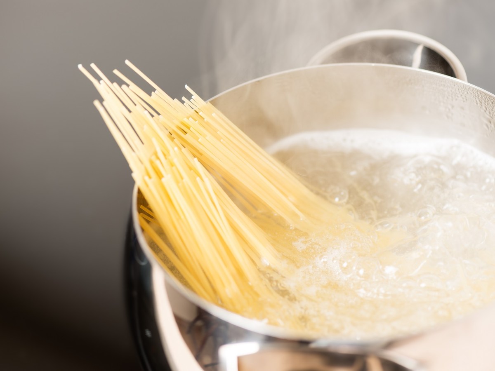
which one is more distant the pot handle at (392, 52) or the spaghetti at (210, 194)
the pot handle

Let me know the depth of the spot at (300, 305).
365 millimeters

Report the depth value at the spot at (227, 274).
363 millimeters

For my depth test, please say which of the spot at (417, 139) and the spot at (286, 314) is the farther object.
the spot at (417, 139)

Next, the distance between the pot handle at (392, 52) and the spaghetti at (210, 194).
200 millimeters

